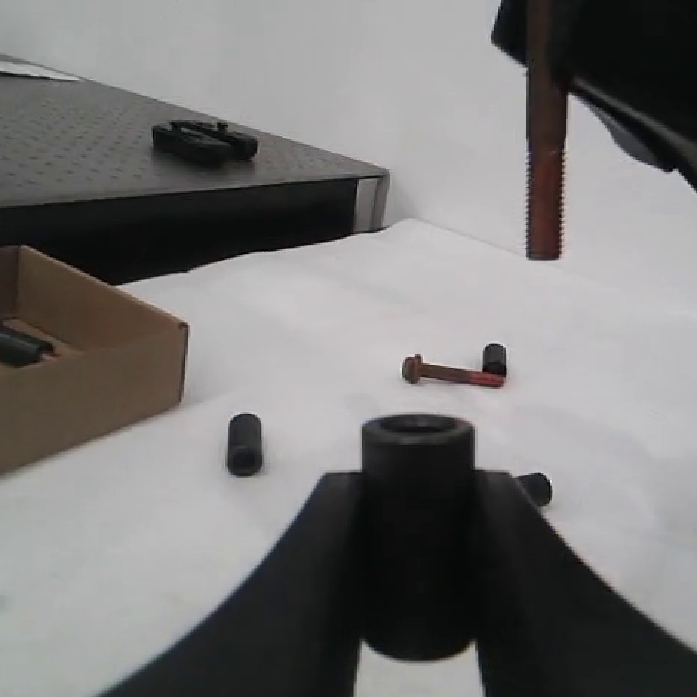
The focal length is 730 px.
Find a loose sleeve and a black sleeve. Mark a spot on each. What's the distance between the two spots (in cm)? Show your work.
Loose sleeve: at (494, 359), depth ≈ 53.5 cm
Black sleeve: at (414, 533), depth ≈ 10.5 cm
Difference in the image plane ≈ 6.3 cm
Depth difference = 53.5 - 10.5 = 43.0 cm
Distance = sqrt(difference in the image plane^2 + depth difference^2) = sqrt(6.3^2 + 43.0^2) = 43.5 cm
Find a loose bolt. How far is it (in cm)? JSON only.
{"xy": [451, 371], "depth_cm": 51.6}
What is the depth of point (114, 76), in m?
1.188
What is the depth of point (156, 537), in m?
0.320
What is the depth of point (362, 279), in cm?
69.5
